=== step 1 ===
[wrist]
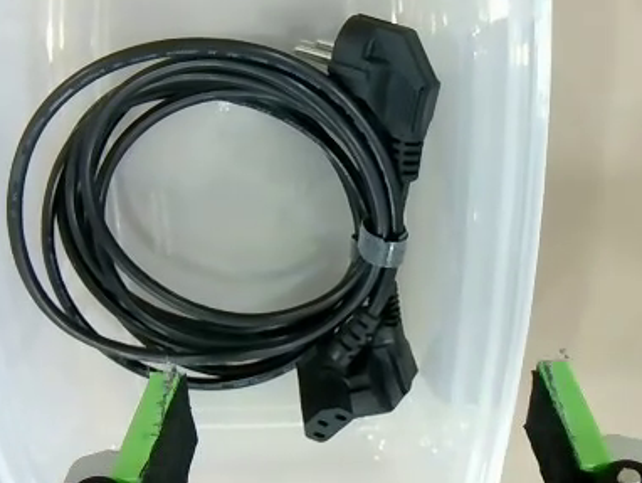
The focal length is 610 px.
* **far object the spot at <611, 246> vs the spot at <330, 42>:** the spot at <611, 246>
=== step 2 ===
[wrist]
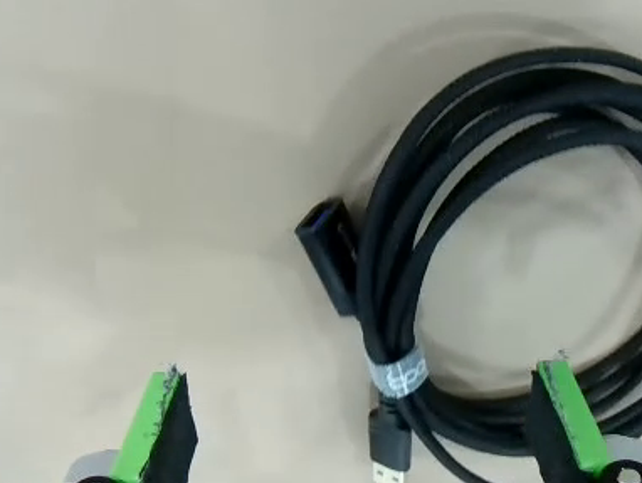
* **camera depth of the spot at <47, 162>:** 16.6 cm
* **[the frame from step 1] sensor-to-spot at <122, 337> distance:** 30.1 cm
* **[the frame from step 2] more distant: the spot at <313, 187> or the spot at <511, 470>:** the spot at <511, 470>
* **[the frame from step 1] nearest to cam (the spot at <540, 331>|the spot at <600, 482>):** the spot at <600, 482>
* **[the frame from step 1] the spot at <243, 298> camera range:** 30.3 cm
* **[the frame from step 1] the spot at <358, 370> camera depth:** 27.1 cm
